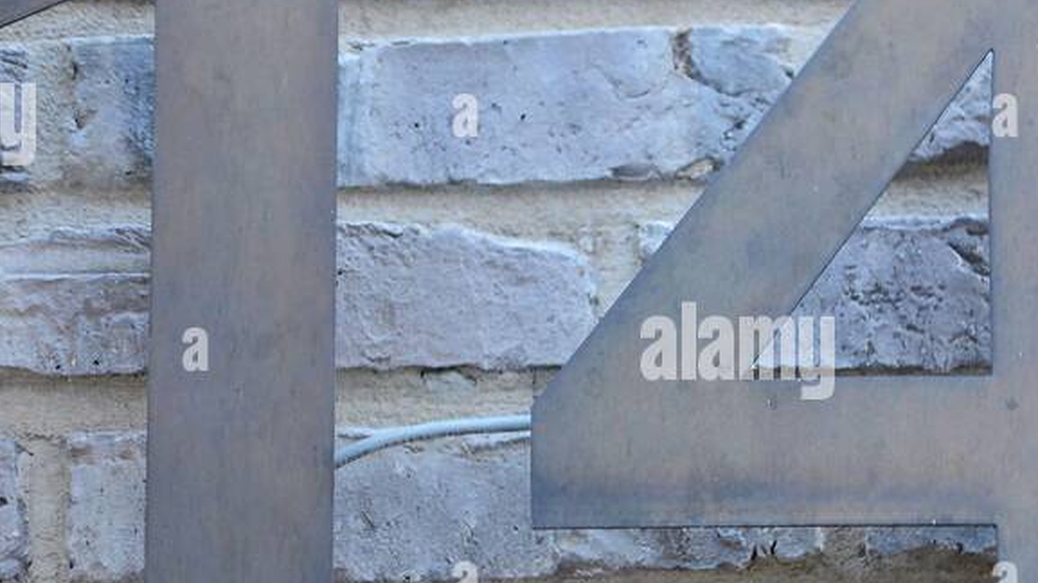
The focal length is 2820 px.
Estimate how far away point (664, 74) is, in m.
0.812
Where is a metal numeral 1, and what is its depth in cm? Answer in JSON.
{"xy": [213, 215], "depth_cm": 75.5}
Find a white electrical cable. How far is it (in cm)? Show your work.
Position in the image: (427, 436)
Endpoints: (331, 454), (533, 418)
Apparent size = sqrt((533 - 331)^2 + (454 - 418)^2) = 205 px
Real size: about 5.7 cm
Depth = focal length * real size / apparent size = 2820 * 5.7 / 205 = 78.4 cm
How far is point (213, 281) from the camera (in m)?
0.754
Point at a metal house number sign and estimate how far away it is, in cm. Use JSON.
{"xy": [738, 254], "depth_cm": 75.2}
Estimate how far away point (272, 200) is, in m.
0.755
